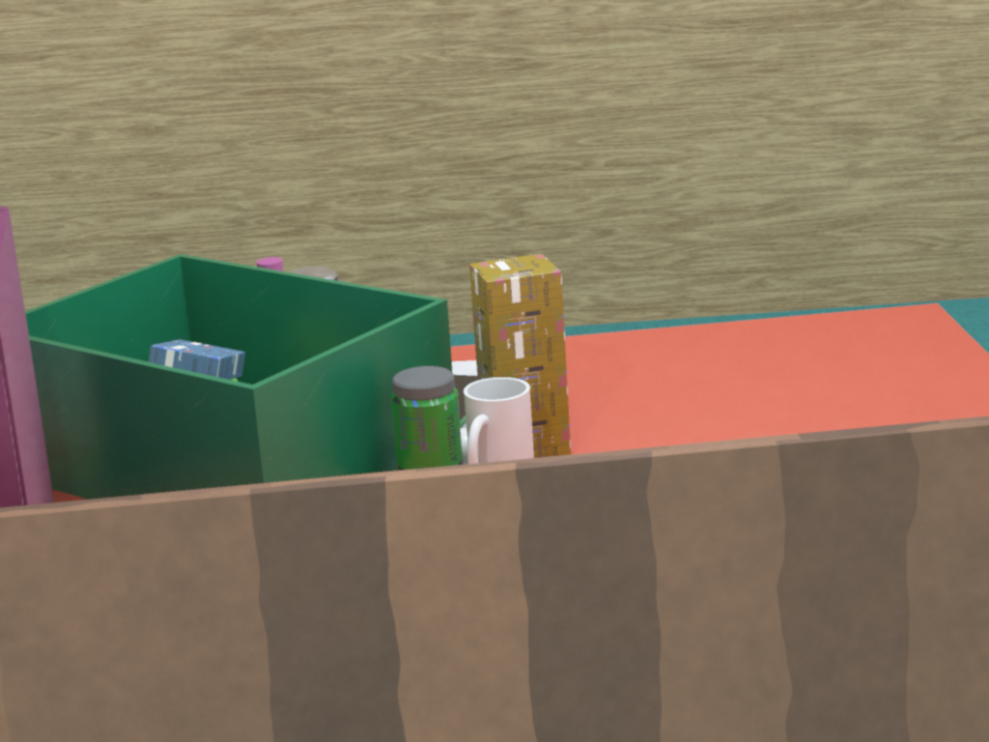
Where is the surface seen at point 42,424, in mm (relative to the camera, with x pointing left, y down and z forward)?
(478, 57, 2051)

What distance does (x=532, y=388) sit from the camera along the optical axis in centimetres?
203.7

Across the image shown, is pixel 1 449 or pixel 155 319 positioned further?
pixel 155 319

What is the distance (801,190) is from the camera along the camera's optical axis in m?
4.626

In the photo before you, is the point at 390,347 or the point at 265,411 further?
the point at 390,347

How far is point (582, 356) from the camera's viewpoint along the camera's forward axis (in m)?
2.375

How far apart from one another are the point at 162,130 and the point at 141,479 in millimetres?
2671

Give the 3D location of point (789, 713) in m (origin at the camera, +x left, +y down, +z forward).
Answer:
(-0.253, 0.294, 1.663)

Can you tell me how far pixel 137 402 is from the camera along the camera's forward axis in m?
1.945

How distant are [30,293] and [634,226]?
145.7 centimetres

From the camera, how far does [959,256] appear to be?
4693 millimetres

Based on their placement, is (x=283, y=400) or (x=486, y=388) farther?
(x=486, y=388)

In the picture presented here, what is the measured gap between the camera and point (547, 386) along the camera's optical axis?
6.694 feet

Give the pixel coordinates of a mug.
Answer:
[498, 420]

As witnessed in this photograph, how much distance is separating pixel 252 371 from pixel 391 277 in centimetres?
241.7

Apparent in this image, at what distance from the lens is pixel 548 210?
15.171 feet

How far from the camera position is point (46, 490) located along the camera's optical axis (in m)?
1.936

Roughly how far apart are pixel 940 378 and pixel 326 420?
74.2cm
